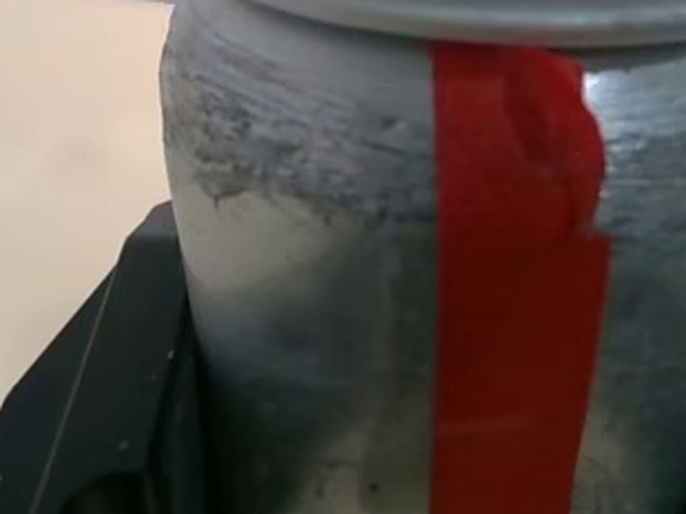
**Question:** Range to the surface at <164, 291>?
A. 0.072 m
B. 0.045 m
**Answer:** A

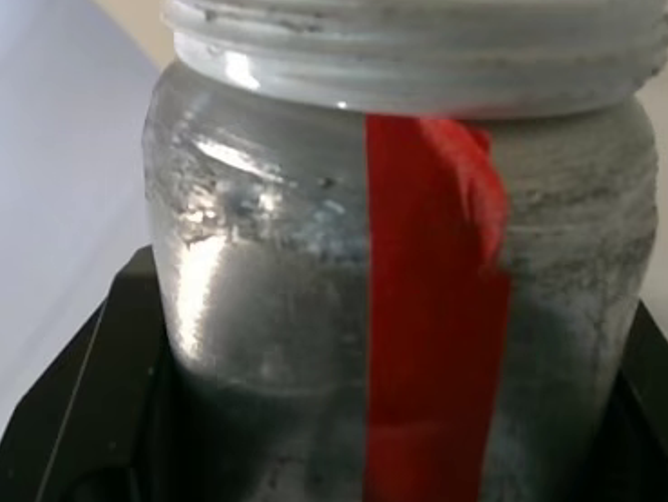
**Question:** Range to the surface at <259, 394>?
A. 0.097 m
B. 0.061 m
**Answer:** B

